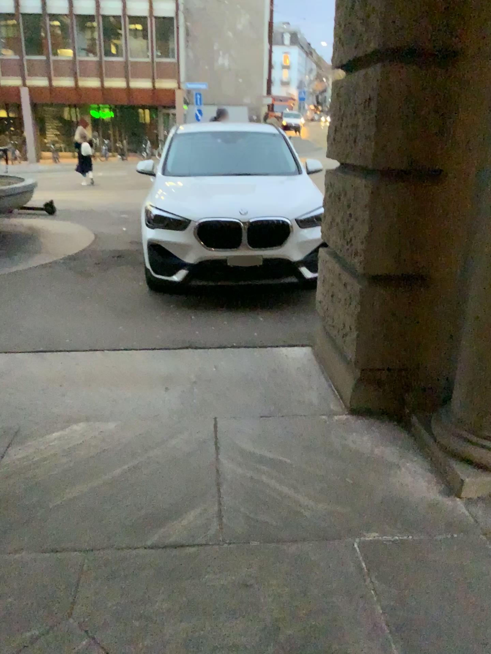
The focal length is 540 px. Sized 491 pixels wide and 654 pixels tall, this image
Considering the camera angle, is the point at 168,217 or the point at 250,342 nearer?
the point at 250,342

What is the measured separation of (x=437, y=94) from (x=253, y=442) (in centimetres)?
184

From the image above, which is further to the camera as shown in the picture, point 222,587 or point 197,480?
point 197,480

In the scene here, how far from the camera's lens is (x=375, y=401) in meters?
2.96

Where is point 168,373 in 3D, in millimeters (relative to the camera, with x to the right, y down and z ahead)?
(-487, 342, 3502)

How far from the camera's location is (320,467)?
2490 mm

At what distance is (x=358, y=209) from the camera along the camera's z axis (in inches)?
110

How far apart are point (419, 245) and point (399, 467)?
3.55 ft

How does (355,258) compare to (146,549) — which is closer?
(146,549)

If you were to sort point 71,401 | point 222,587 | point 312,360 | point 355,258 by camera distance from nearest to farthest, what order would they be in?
point 222,587 → point 355,258 → point 71,401 → point 312,360

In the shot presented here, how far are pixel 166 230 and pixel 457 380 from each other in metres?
3.03

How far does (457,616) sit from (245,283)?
11.6 ft

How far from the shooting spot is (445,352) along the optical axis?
2846 millimetres

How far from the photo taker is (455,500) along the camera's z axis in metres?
2.26

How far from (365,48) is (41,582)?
2.61 m

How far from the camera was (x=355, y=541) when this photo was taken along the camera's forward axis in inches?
79.9

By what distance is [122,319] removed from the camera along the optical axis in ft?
14.9

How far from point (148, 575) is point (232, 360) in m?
1.97

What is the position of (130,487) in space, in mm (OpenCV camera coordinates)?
(-486, 717, 2320)

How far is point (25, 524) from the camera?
6.86 ft

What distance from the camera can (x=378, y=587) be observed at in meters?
1.83

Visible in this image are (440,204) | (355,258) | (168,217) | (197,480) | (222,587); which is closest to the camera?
(222,587)

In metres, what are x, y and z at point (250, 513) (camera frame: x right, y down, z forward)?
(0.02, 0.77, 2.17)
